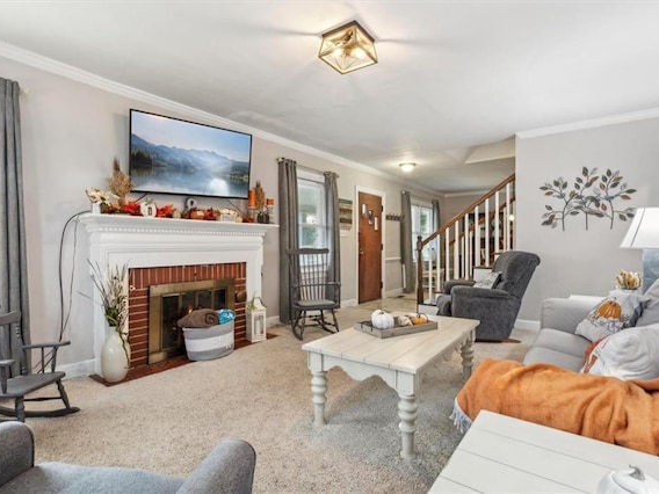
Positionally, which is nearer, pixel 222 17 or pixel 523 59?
pixel 222 17

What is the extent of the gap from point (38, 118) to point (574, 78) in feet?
13.8

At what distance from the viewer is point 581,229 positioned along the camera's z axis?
155 inches

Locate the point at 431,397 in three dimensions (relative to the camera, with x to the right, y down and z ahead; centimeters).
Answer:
(69, 102, 237)

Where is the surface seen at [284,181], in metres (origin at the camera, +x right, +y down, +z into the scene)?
(-0.58, -0.84, 4.45)

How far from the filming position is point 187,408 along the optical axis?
2.21 metres

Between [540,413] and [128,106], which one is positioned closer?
[540,413]

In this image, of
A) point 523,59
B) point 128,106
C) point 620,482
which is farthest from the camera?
point 128,106

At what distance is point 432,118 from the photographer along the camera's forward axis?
12.4 ft

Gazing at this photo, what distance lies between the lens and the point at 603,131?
382 cm

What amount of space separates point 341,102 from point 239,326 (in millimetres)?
2544

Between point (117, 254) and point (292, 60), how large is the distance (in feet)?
6.79

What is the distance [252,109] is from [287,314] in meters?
2.49

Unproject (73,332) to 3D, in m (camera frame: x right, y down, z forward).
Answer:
(-2.06, 0.69, 2.75)

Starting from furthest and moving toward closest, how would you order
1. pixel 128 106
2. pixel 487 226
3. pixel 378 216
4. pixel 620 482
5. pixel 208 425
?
pixel 378 216 → pixel 487 226 → pixel 128 106 → pixel 208 425 → pixel 620 482

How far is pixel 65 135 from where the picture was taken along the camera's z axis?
2684 millimetres

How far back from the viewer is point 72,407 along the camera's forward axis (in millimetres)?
2162

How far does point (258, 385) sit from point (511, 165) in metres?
5.62

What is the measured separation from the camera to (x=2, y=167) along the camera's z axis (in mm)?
2281

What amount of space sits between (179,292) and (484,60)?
3.21 m

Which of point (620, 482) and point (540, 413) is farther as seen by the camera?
point (540, 413)

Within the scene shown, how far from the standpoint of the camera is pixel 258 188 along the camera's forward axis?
3988 mm

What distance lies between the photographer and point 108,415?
2.11 m
